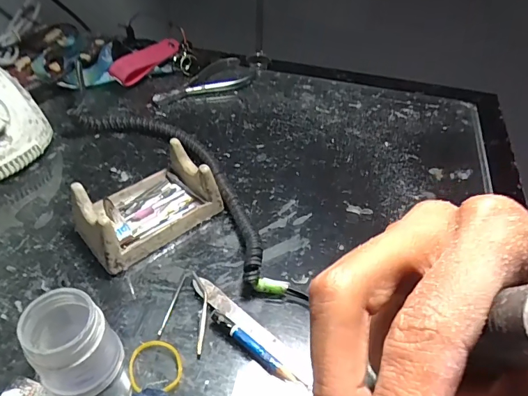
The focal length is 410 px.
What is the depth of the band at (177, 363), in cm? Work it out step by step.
Edges: (128, 367), (182, 367)
Physical size ≈ 3.2 cm
Apparent size = 182 - 128 = 54 px
Distance = focal length · physical size / apparent size = 410 · 3.2 / 54 = 24.3 cm
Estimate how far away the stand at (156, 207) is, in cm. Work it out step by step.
Edges: (83, 241), (207, 165)
Physical size ≈ 10.9 cm
Apparent size = √((207 - 83)² + (241 - 165)²) = 145 px
Distance = focal length · physical size / apparent size = 410 · 10.9 / 145 = 30.8 cm
